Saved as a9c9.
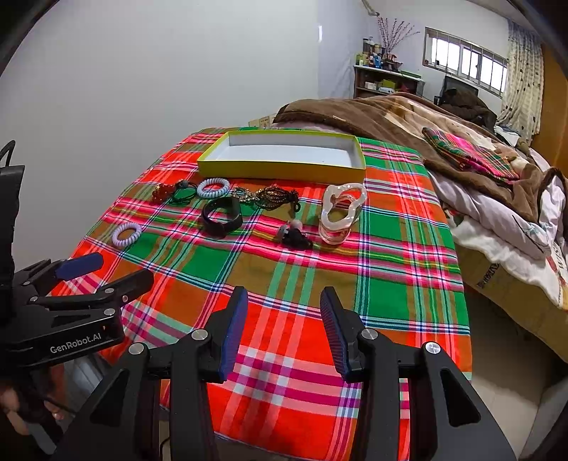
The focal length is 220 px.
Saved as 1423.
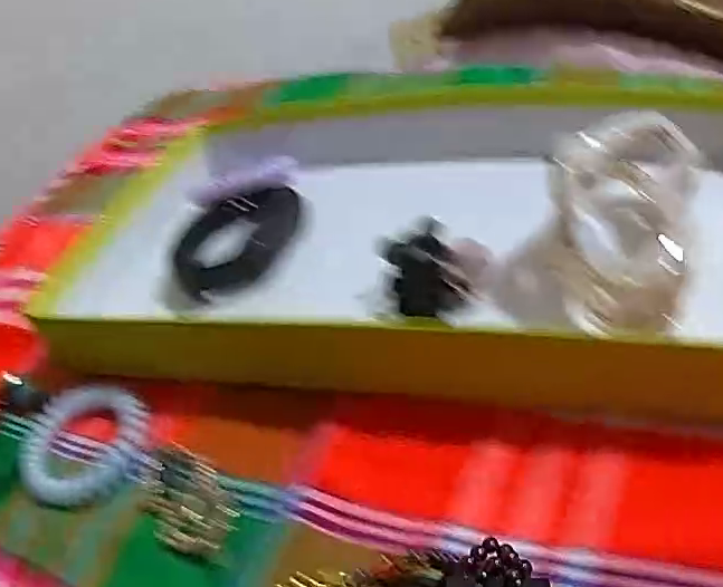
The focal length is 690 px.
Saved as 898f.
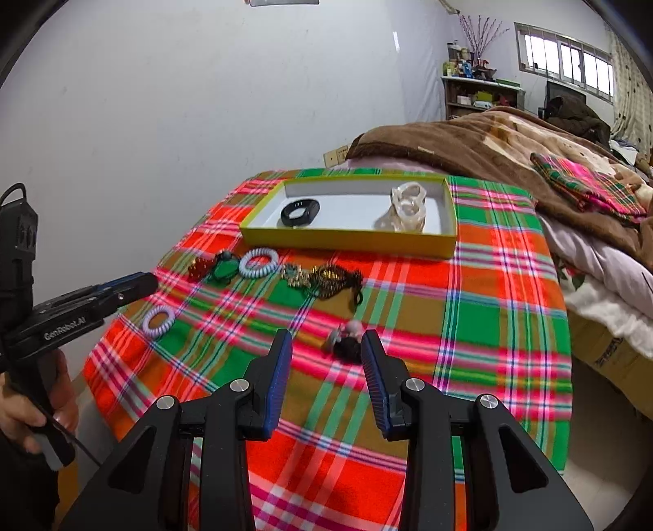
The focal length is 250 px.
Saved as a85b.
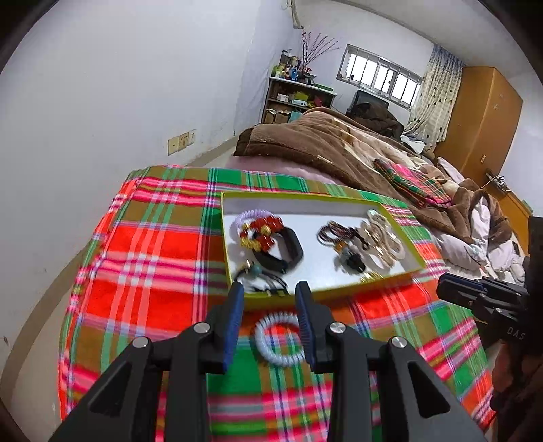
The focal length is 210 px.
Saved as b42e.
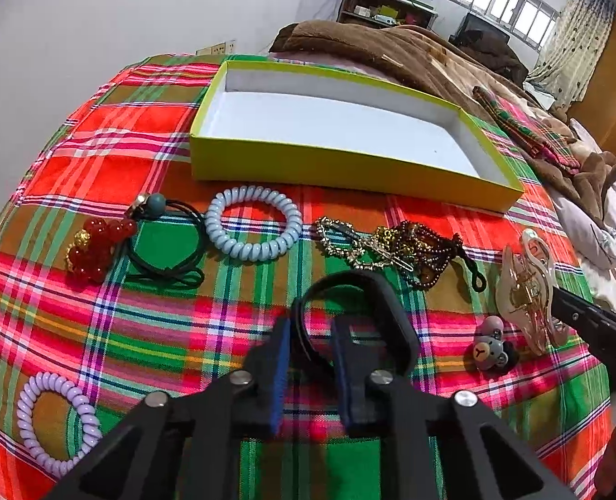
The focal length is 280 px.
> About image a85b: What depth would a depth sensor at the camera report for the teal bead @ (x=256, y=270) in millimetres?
211 millimetres.
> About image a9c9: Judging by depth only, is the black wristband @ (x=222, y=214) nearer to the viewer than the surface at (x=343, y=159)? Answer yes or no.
Yes.
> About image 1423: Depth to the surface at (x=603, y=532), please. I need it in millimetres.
155 millimetres.
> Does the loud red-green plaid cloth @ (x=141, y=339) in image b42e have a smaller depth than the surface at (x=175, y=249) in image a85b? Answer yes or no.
Yes.
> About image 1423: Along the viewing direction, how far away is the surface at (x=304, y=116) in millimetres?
333 millimetres.
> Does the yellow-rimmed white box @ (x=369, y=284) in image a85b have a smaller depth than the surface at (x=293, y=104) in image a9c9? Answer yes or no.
Yes.
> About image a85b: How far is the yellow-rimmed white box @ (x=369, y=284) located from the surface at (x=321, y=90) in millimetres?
2176 millimetres.
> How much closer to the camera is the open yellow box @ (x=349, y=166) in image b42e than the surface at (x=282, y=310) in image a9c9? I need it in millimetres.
26 millimetres.
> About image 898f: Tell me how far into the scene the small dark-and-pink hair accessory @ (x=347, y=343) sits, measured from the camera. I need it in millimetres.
199 millimetres.
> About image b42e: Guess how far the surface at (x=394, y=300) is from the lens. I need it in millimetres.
126 millimetres.
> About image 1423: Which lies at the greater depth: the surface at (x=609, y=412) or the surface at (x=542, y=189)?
The surface at (x=542, y=189).
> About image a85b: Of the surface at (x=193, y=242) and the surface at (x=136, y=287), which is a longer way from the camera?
The surface at (x=193, y=242).
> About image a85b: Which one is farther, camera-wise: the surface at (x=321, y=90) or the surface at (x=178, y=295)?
The surface at (x=321, y=90).
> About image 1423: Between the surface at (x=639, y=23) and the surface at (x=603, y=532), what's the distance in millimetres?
371 millimetres.
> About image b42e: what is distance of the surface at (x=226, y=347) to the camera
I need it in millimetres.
118 millimetres.
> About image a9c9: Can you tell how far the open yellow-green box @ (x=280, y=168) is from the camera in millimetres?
322 millimetres.
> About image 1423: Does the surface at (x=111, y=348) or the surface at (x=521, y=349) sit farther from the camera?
The surface at (x=111, y=348).
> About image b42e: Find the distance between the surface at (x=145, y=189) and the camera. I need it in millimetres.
157 millimetres.
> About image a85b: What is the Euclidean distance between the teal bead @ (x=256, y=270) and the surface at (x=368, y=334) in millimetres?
141 millimetres.
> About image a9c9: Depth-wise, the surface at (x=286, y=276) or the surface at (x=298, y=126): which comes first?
The surface at (x=286, y=276).
